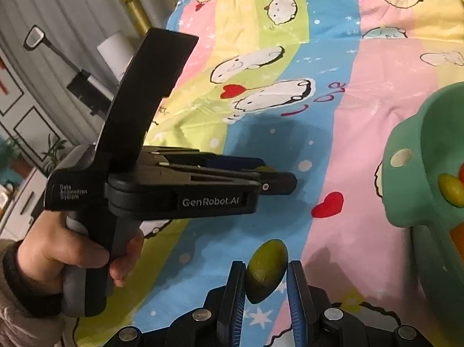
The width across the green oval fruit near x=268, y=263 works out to 1.8 cm.
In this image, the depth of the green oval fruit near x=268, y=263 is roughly 11.4 cm.
